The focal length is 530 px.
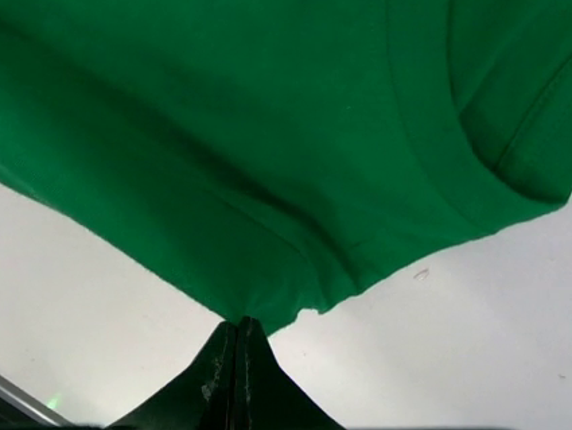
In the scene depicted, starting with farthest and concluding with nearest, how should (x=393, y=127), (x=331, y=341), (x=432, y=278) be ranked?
(x=331, y=341), (x=432, y=278), (x=393, y=127)

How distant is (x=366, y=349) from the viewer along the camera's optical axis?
0.243 meters

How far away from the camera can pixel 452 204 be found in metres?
0.182

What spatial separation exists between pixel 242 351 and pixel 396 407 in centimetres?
17.5

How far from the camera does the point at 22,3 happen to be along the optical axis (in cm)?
17.9

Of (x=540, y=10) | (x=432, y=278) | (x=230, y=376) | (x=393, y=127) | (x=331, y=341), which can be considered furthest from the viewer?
(x=331, y=341)

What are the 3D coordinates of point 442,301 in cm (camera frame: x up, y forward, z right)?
(-3.6, 22.1, 6.5)

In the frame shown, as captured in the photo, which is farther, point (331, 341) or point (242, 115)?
point (331, 341)

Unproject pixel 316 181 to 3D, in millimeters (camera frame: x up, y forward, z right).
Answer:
(12, 197, 11)

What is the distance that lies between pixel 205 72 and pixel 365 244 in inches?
3.41

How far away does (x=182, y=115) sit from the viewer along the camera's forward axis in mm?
193

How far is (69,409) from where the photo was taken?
1.032 ft

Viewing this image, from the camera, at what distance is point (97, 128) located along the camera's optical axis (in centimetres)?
18.6

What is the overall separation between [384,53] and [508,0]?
36 mm

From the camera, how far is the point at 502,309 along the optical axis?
0.218 metres

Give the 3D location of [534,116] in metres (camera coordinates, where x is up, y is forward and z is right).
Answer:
(0.030, 0.171, 0.077)

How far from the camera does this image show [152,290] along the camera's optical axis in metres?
0.246

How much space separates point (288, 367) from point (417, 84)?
15.1cm

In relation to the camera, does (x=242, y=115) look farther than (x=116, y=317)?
No

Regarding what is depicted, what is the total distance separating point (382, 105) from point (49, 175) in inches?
4.53

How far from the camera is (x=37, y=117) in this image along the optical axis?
17.9 cm

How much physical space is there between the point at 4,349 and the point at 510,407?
0.273 metres

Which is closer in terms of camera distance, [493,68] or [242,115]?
[493,68]
